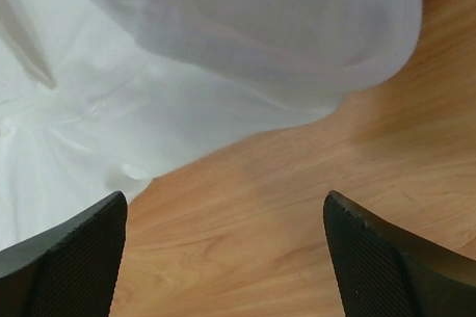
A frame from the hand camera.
After going 10 cm forward, am I still short of the off-white cloth at pixel (94, 43)? (yes/no)
No.
Gripper aimed at the off-white cloth at pixel (94, 43), within 2.7 cm? (yes/no)
No.
